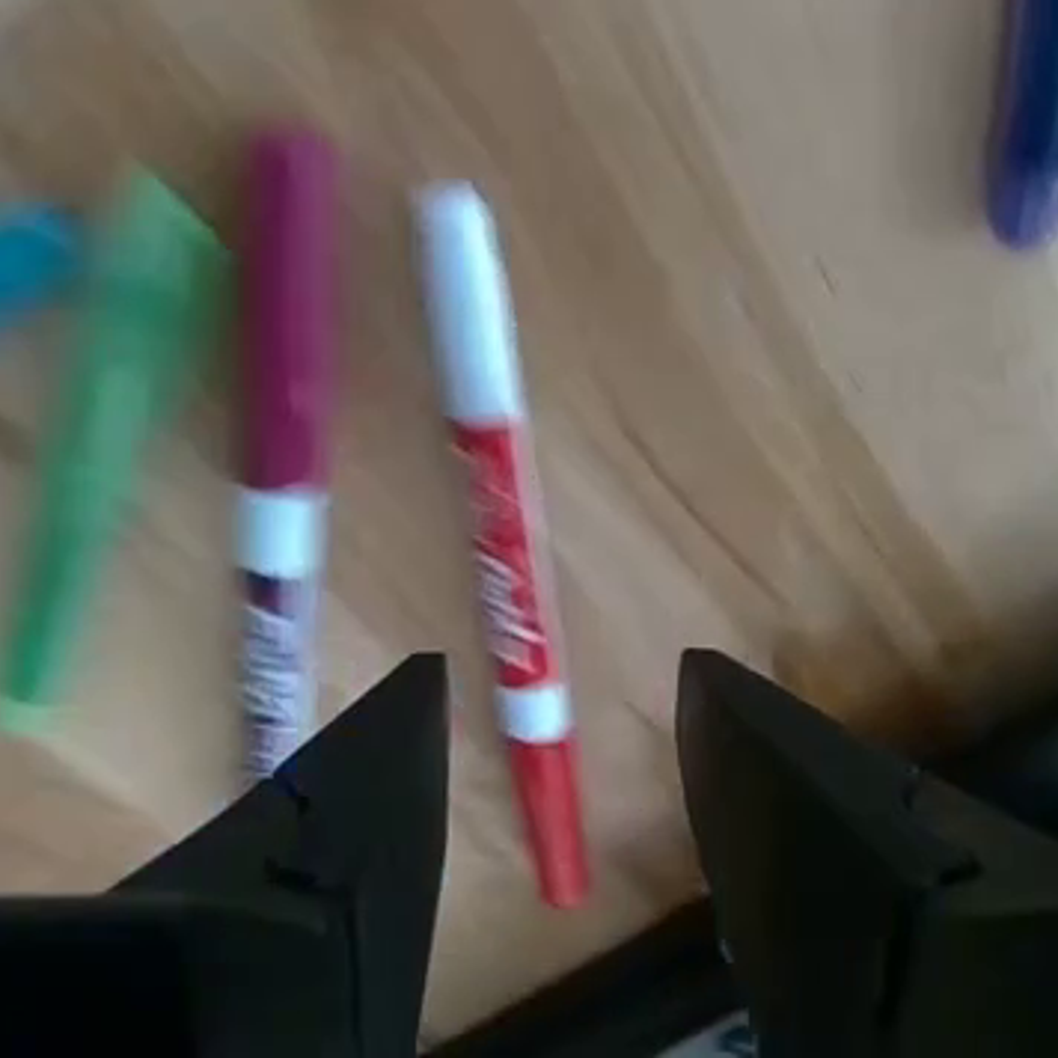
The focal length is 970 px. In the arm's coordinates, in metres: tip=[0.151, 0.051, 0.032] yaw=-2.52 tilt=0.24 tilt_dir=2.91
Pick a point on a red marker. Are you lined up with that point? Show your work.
Red marker: at (500, 595)
Going straight down, the gripper lands at: (501, 503)
Offset right in the picture ≈ 0.001 m
Offset up in the picture ≈ -0.018 m
Picture right, in the arm's axes = (cos(yaw), sin(yaw)) = (cos(-2.52), sin(-2.52)) = (-0.813, -0.582)
Picture up, in the arm's axes = (-sin(yaw), cos(yaw)) = (0.582, -0.813)
Move = offset right × picture right + offset up × picture up = 0.001 × (-0.813, -0.582) + (-0.018) × (0.582, -0.813) = (-0.011, 0.014) m
Target = tip + move = (0.151, 0.051) + (-0.011, 0.014) = (0.140, 0.065) m
Length of the move = √((-0.011)² + 0.014²) = 0.018 m
Lined up (within 0.02 m)? 0.018 < 0.02, so yes
